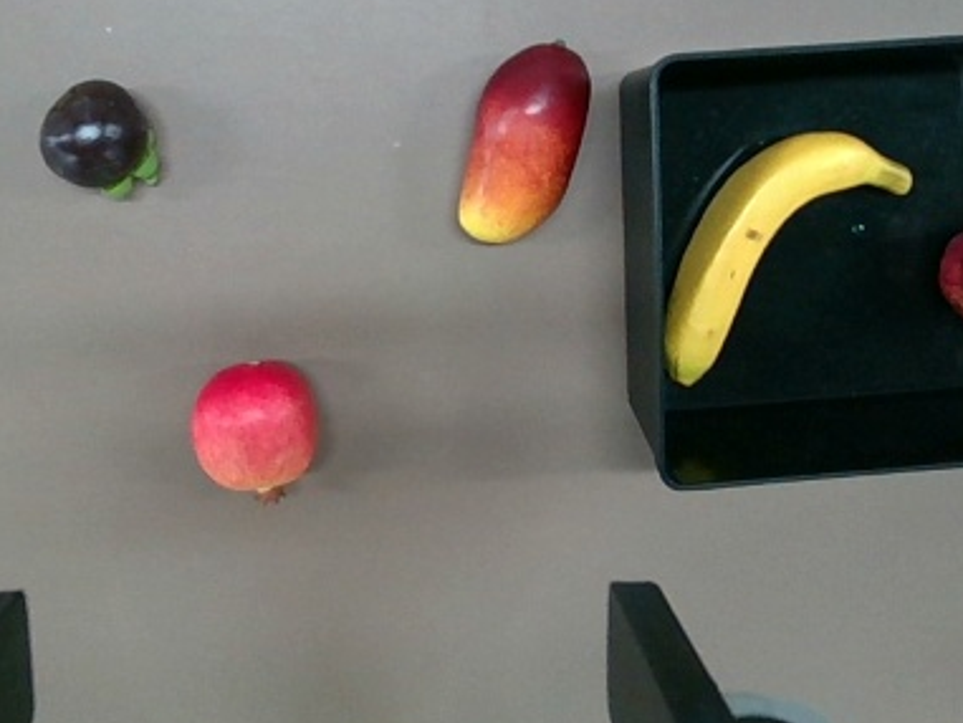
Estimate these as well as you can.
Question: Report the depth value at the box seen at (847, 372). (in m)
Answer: 0.64 m.

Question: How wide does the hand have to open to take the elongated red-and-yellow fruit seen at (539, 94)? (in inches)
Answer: Roughly 2 in.

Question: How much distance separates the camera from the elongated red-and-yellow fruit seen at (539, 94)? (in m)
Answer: I'd estimate 0.56 m.

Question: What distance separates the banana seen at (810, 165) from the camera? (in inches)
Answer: Close to 23 in.

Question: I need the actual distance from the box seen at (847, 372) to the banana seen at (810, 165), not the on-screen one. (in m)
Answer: Estimated: 0.16 m.

